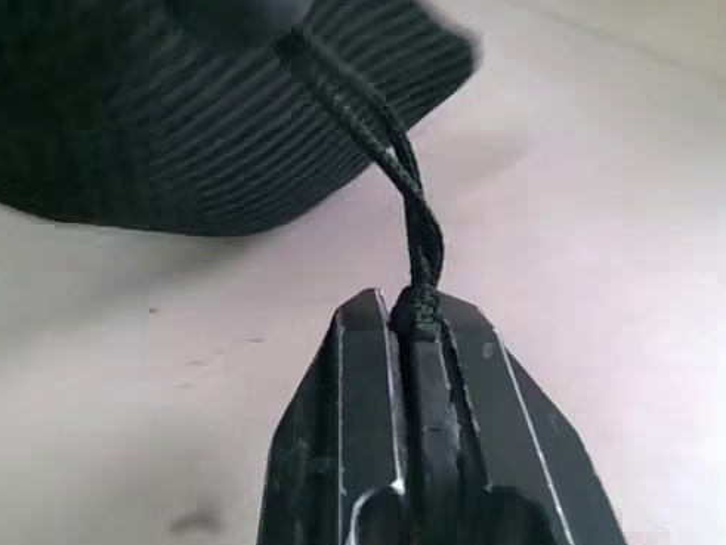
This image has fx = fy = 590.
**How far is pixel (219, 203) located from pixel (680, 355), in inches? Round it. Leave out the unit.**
4

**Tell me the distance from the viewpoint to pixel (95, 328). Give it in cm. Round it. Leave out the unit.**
13

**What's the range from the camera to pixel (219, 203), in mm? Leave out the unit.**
137

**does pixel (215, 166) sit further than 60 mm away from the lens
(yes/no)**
Yes.

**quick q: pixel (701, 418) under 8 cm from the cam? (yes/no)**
No.

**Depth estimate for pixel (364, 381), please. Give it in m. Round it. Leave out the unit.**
0.07

